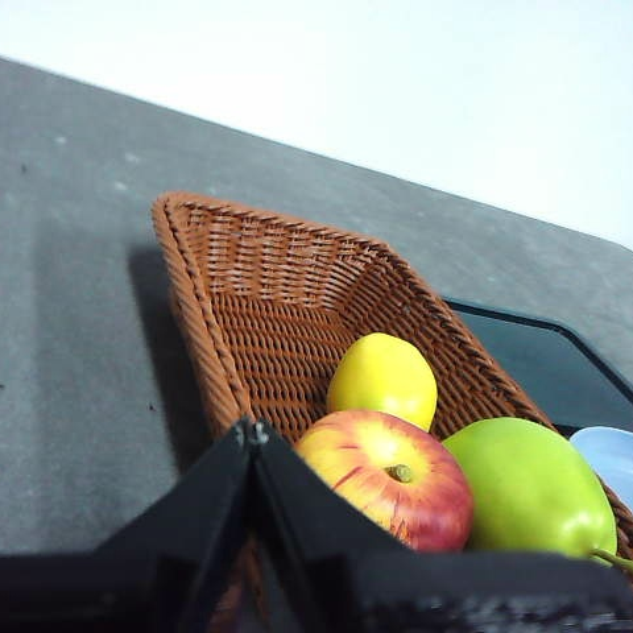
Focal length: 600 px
<question>After a horizontal mirror of the image, is the red apple at [389, 479] found to the right or left of the green apple at [532, 489]?</question>
<answer>right</answer>
<question>The green apple at [532, 489] would vanish from the frame earliest under a pan in which direction, right or left?</question>
<answer>left</answer>
<question>Sideways bump of the lemon with the gripper: leading edge is right or left, camera view?</question>
<answer>right</answer>
<question>If the screen darkens row by row starting at the bottom, which of the lemon or the green apple at [532, 489] goes dark first?</question>
<answer>the green apple</answer>
